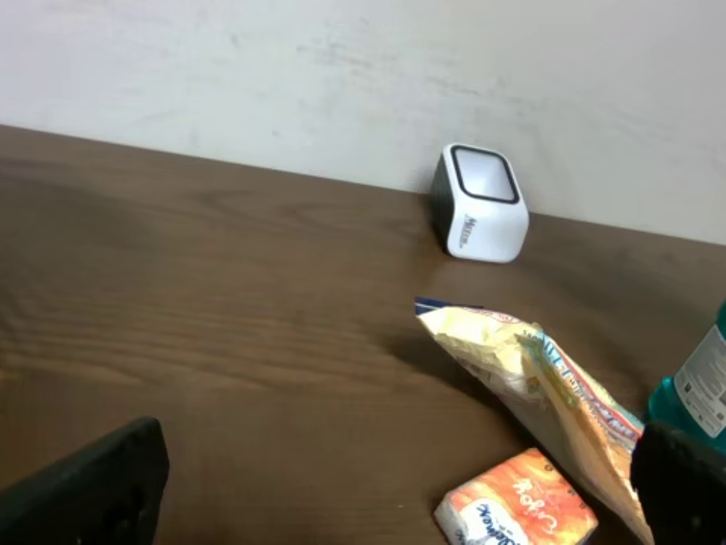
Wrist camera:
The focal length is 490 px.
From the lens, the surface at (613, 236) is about 26.7 in away.
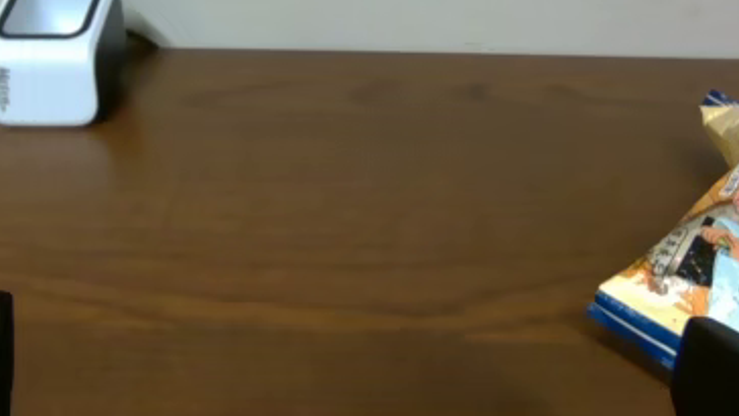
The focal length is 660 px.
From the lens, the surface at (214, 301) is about 13.4 in away.
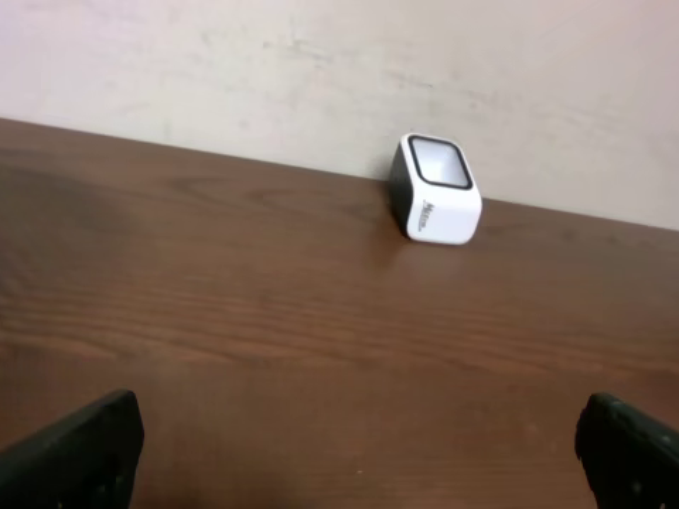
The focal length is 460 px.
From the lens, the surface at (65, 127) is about 21.0 in away.
